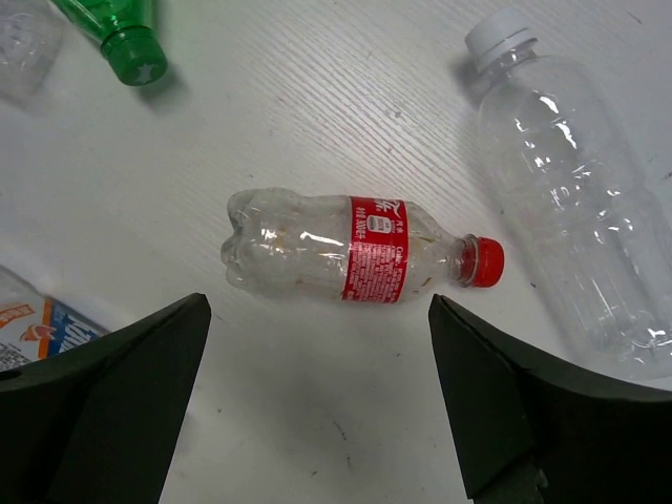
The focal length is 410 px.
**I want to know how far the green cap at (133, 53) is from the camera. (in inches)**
8.8

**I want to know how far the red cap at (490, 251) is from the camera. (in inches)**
9.3

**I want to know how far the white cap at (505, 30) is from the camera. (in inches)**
8.3

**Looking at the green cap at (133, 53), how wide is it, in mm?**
29

